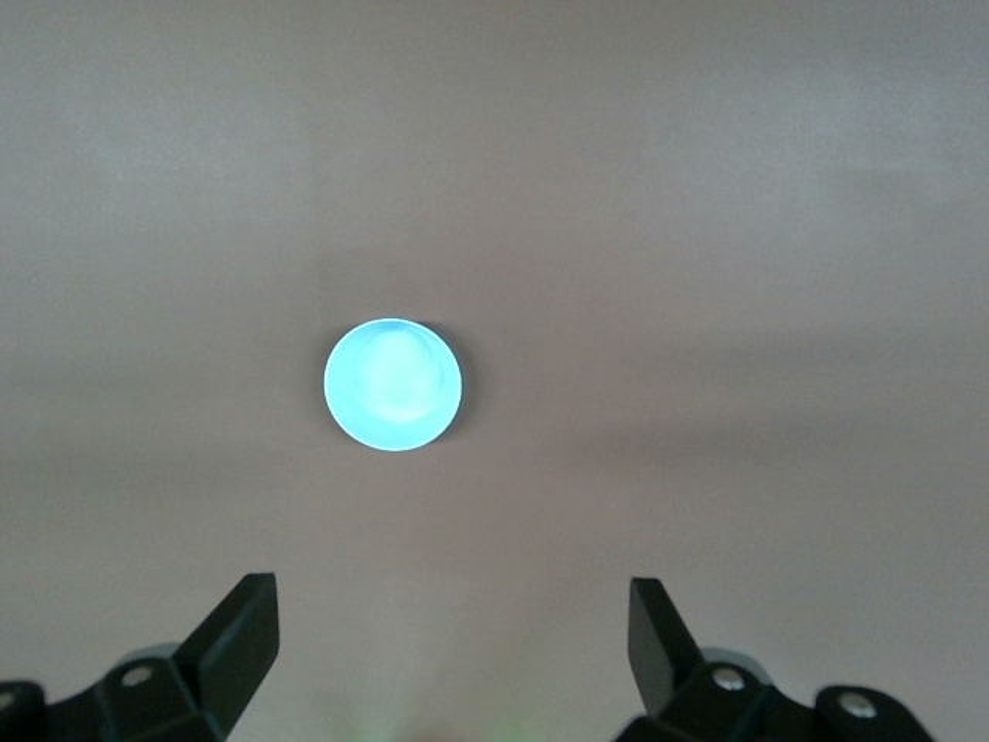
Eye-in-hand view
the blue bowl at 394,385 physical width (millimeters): 125
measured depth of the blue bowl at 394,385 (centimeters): 56.4
